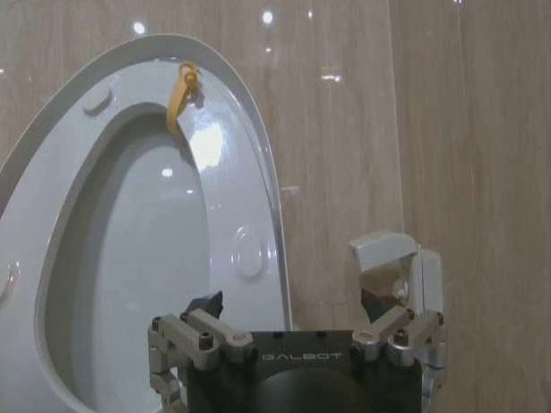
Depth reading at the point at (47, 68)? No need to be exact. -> Roughly 71 centimeters.
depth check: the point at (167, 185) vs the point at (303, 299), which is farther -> The point at (303, 299).
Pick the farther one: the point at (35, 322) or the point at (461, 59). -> The point at (461, 59).
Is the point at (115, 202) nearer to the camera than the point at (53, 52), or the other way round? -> The point at (115, 202).
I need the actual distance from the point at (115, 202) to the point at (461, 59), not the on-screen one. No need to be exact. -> Roughly 60 centimeters.
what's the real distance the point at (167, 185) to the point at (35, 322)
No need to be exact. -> Roughly 18 centimeters.
